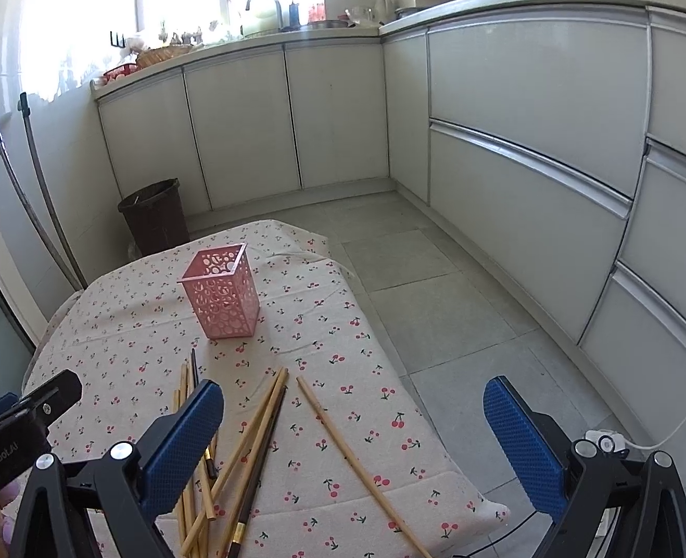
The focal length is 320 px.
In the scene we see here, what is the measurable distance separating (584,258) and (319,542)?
23.92 inches

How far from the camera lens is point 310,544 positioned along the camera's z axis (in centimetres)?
19.5

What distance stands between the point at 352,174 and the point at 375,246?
468 millimetres

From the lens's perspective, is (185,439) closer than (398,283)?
Yes

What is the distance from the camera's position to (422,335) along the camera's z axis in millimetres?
734

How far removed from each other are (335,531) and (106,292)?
2.040 feet

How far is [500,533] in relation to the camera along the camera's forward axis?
34.8cm

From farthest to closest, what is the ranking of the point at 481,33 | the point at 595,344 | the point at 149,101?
the point at 149,101, the point at 481,33, the point at 595,344

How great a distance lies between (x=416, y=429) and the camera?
27.7 cm

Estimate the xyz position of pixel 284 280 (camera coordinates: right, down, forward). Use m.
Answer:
(-0.092, 0.002, 0.507)

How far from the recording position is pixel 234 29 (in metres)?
1.295

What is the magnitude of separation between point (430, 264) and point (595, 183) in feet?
1.964

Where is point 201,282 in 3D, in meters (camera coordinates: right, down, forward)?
(-0.167, 0.003, 0.354)

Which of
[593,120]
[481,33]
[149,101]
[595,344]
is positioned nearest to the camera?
[593,120]

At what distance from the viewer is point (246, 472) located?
249 mm

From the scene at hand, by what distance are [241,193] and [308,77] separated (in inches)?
22.14

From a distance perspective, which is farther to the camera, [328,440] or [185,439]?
[328,440]

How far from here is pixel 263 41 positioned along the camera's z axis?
0.954 meters

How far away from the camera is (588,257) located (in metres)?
0.467

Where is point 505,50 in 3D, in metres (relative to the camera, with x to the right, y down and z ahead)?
(0.346, -0.505, 0.499)

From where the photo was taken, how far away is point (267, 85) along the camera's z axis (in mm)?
1072

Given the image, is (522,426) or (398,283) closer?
(522,426)

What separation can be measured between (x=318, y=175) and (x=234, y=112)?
0.461 m
